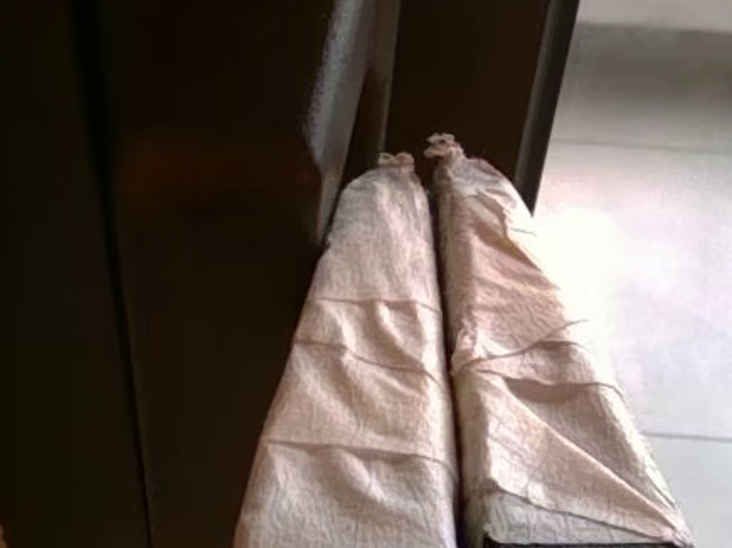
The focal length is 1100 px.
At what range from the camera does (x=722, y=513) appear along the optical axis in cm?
135.1

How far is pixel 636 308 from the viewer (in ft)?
5.174

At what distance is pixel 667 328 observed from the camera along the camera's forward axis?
155.1 centimetres

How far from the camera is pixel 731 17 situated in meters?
1.821

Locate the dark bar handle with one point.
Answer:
(337,42)

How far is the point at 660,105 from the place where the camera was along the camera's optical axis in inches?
74.64

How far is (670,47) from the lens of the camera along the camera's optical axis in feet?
6.153

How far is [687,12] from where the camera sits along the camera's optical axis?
1815 millimetres

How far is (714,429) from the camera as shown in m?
1.437

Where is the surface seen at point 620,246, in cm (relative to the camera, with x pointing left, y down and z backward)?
(-38.1, -4.0, -165.5)

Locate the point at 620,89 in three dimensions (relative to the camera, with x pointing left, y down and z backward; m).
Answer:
(-0.444, -0.319, -1.921)
